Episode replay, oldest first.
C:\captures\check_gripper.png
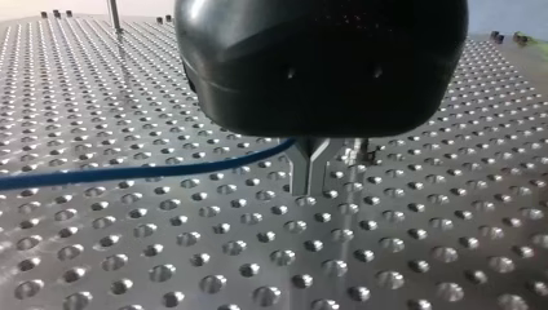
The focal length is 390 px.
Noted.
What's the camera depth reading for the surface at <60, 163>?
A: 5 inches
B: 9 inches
B: 9 inches
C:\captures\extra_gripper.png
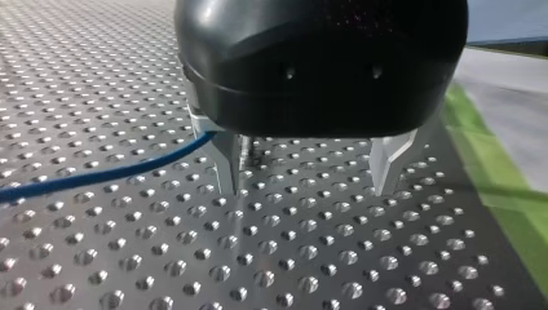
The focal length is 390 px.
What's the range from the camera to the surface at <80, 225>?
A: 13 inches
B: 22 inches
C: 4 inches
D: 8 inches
D: 8 inches
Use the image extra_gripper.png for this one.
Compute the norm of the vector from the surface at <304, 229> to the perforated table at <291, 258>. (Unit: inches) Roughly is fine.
1 inch
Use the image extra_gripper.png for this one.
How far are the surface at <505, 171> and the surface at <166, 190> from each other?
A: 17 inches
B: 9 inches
B: 9 inches
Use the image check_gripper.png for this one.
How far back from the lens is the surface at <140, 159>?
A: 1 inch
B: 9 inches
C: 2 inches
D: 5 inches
B: 9 inches
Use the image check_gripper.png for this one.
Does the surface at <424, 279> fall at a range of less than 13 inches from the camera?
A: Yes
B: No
A: Yes
